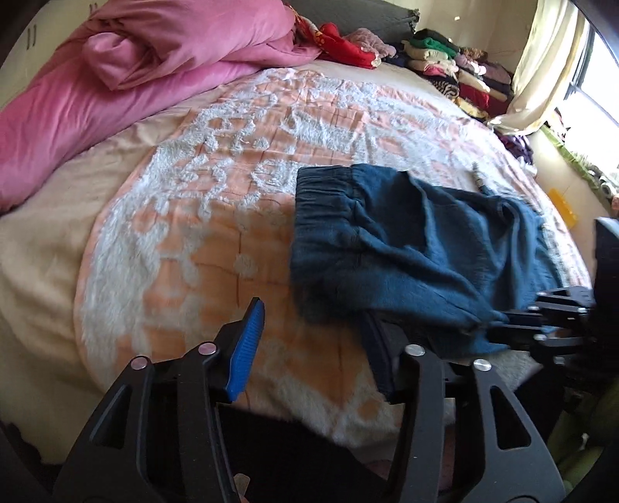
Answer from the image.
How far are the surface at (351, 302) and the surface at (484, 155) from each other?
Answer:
roughly 0.593 meters
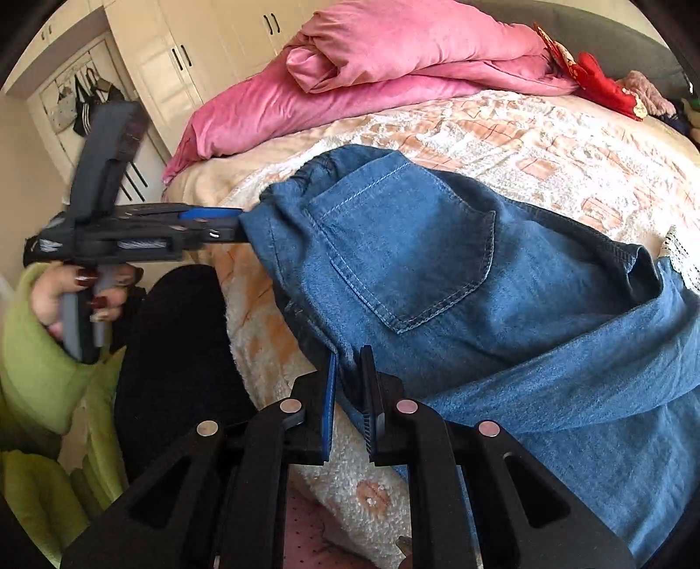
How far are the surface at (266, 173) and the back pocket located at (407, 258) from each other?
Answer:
roughly 0.297 meters
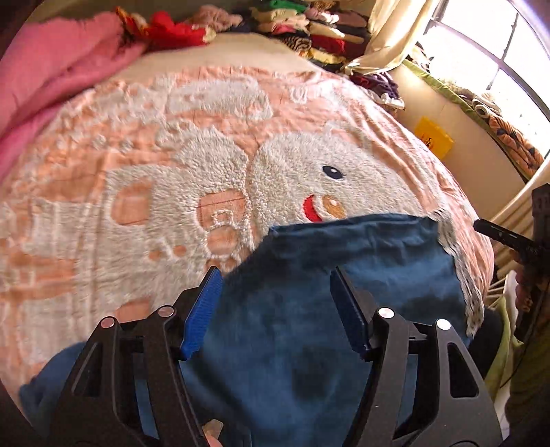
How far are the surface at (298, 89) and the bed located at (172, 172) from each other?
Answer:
roughly 0.363 meters
